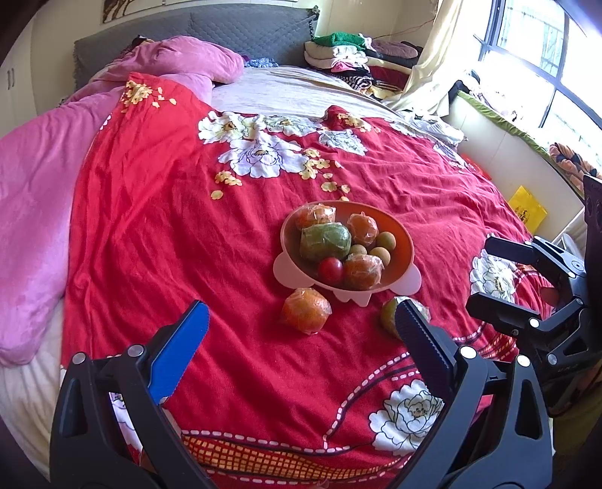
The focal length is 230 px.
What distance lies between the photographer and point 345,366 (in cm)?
18.3

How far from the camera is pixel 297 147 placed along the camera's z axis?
41.7 cm

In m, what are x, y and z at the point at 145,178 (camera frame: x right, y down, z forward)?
(-0.225, -0.089, 0.273)

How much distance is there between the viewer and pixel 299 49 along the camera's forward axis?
148.7 cm

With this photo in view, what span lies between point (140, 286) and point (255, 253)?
13.0cm

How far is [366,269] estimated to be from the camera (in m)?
0.219

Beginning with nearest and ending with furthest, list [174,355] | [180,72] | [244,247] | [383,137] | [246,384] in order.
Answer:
[174,355]
[246,384]
[244,247]
[383,137]
[180,72]

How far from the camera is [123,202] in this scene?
0.786ft

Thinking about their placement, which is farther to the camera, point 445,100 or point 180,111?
point 445,100

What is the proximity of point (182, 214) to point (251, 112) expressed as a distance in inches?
17.50

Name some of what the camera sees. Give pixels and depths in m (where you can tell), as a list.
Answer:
- wrapped orange [306,310]: 0.187 m
- pink quilt [34,196]

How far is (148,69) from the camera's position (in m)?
0.481

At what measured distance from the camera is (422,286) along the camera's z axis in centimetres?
23.9

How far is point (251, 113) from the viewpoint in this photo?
0.516 m

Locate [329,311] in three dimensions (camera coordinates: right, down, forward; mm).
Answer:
(25, 63, 198)

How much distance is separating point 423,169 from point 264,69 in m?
1.428

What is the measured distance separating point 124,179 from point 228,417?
30.1cm

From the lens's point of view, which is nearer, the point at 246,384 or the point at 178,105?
the point at 246,384
